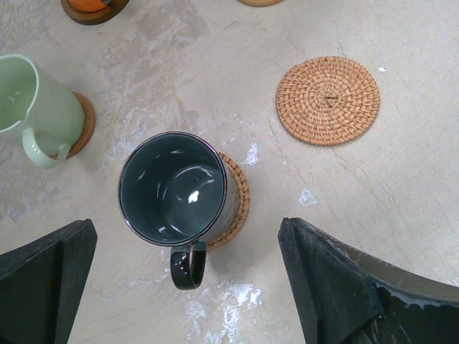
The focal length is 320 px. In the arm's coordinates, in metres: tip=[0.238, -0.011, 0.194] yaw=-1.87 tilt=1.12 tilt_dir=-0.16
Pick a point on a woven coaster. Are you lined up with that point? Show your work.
Woven coaster: pixel (327, 95)
Spot straight below the gripper: (247, 246)
Gap right in the image ≈ 0.087 m
Gap up in the image ≈ 0.147 m
Image right, in the arm's axes = (cos(yaw), sin(yaw)) = (cos(-1.87), sin(-1.87)) = (-0.295, -0.956)
Image up, in the arm's axes = (-sin(yaw), cos(yaw)) = (0.956, -0.295)
Move = gap right × image right + gap up × image up = 0.087 × (-0.295, -0.956) + 0.147 × (0.956, -0.295) = (0.115, -0.127) m
Target = tip + move = (0.238, -0.011) + (0.115, -0.127) = (0.353, -0.138) m
Length of the move = √(0.115² + (-0.127)²) = 0.171 m
Lined up (within 0.02 m)? 0.171 ≥ 0.02, so no
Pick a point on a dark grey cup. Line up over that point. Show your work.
Dark grey cup: pixel (177, 186)
Spot straight below the gripper: (247, 246)
Gap right in the image ≈ -0.068 m
Gap up in the image ≈ 0.060 m
Image right, in the arm's axes = (cos(yaw), sin(yaw)) = (cos(-1.87), sin(-1.87)) = (-0.295, -0.956)
Image up, in the arm's axes = (-sin(yaw), cos(yaw)) = (0.956, -0.295)
Move = gap right × image right + gap up × image up = -0.068 × (-0.295, -0.956) + 0.060 × (0.956, -0.295) = (0.077, 0.047) m
Target = tip + move = (0.238, -0.011) + (0.077, 0.047) = (0.315, 0.036) m
Length of the move = √(0.077² + 0.047²) = 0.090 m
Lined up before moving (within 0.02 m)? 0.090 ≥ 0.02, so no
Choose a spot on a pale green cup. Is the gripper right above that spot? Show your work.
Pale green cup: pixel (16, 86)
Spot straight below the gripper: (247, 246)
Gap right in the image ≈ -0.241 m
Gap up in the image ≈ 0.170 m
Image right, in the arm's axes = (cos(yaw), sin(yaw)) = (cos(-1.87), sin(-1.87)) = (-0.295, -0.956)
Image up, in the arm's axes = (-sin(yaw), cos(yaw)) = (0.956, -0.295)
Move = gap right × image right + gap up × image up = -0.241 × (-0.295, -0.956) + 0.170 × (0.956, -0.295) = (0.234, 0.180) m
Target = tip + move = (0.238, -0.011) + (0.234, 0.180) = (0.472, 0.169) m
Length of the move = √(0.234² + 0.180²) = 0.295 m
Lined up (within 0.02 m)? 0.295 ≥ 0.02, so no
